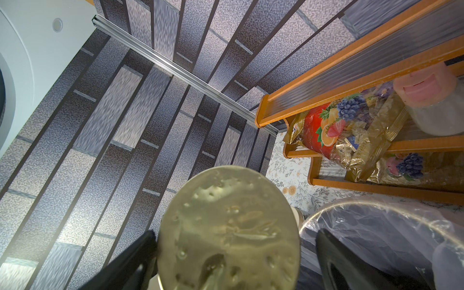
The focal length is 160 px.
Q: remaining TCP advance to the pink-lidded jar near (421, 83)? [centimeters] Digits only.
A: 16.0
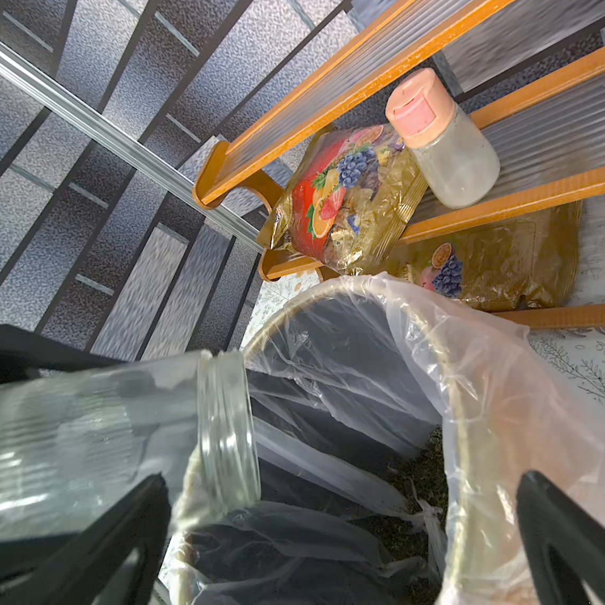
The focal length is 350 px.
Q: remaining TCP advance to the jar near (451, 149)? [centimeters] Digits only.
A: 26.3
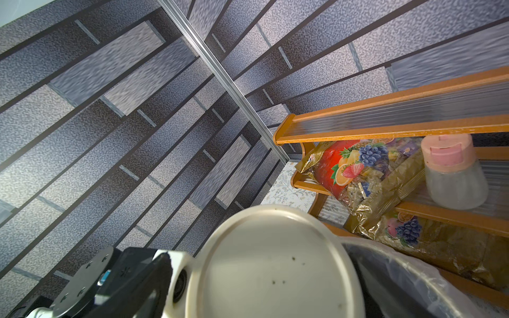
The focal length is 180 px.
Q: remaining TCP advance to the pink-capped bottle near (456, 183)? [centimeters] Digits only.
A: 15.1
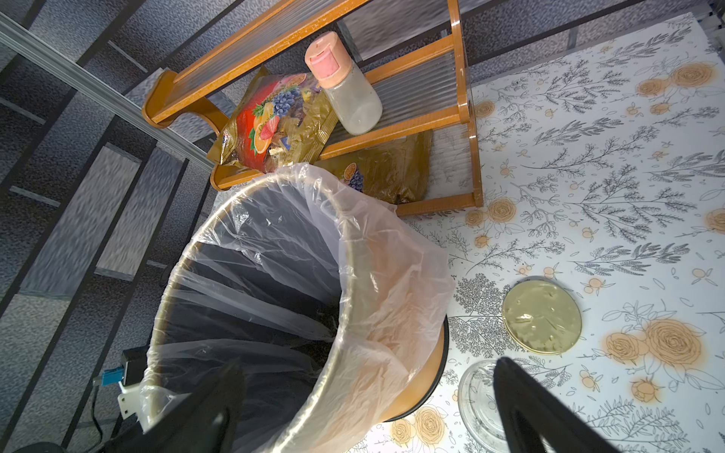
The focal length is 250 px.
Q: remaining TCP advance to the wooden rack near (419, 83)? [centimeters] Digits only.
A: 35.2
